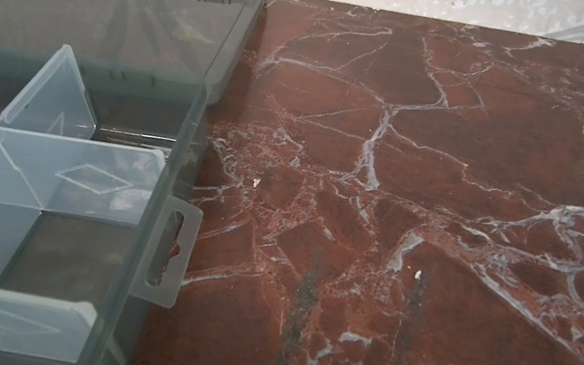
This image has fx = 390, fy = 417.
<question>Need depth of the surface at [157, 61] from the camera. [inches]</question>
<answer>Approximately 11.7 in</answer>
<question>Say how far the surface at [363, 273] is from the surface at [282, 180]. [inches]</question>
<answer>Approximately 2.8 in</answer>
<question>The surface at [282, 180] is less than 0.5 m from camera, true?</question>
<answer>Yes</answer>
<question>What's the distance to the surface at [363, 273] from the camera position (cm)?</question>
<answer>Approximately 20.3 cm</answer>
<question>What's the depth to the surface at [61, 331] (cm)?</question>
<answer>Approximately 13.7 cm</answer>
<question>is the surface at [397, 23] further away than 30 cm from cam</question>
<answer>Yes</answer>
